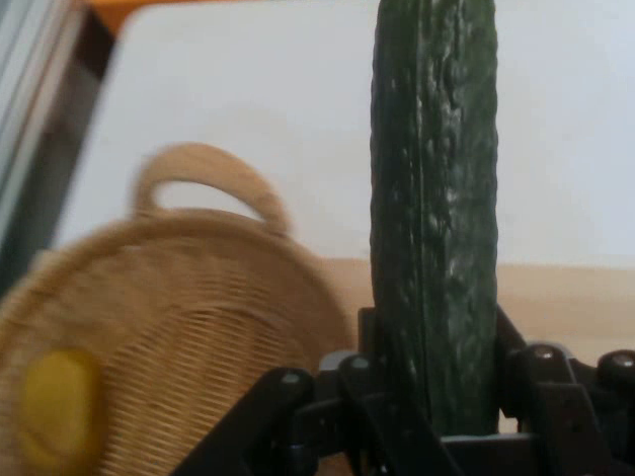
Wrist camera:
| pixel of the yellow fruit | x=58, y=404 |
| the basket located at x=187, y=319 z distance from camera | 0.424 meters |
